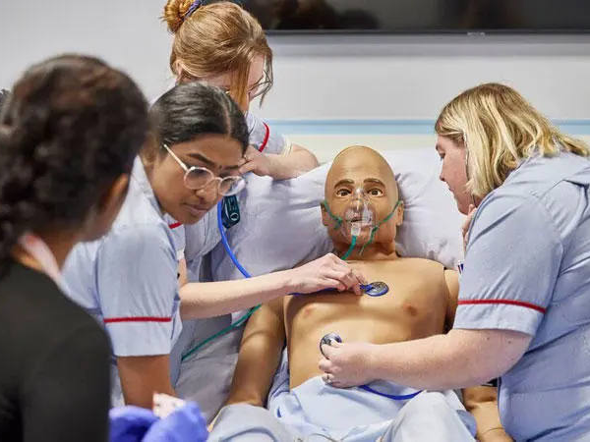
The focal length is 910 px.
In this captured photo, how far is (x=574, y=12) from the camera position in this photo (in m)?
3.76

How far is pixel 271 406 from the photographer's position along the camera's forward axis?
2.67m

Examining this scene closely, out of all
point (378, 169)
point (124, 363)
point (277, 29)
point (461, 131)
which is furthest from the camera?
point (277, 29)

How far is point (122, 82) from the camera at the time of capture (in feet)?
4.16

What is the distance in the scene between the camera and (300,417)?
100 inches

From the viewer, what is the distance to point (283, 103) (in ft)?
12.9

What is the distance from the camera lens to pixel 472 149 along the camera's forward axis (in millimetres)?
2256

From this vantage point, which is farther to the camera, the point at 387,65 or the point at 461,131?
the point at 387,65

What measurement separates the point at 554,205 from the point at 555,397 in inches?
18.1

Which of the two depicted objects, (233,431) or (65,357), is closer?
(65,357)

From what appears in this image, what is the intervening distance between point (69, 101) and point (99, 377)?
37cm

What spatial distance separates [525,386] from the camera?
2.21 m

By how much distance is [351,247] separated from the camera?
9.72 feet

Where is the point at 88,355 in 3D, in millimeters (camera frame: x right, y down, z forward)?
(-267, 173, 1188)

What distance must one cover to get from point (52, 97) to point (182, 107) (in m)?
0.84

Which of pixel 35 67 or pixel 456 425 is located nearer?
pixel 35 67

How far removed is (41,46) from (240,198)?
1513 mm

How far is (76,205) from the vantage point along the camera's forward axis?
1.24 meters

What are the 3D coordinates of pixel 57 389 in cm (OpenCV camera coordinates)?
(-30, 21, 116)

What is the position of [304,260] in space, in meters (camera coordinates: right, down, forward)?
(0.03, 0.14, 3.13)

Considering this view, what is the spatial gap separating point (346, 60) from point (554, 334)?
203 cm

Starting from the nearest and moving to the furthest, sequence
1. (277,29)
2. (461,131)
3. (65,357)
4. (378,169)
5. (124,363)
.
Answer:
1. (65,357)
2. (124,363)
3. (461,131)
4. (378,169)
5. (277,29)

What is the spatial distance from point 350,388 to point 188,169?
855 mm
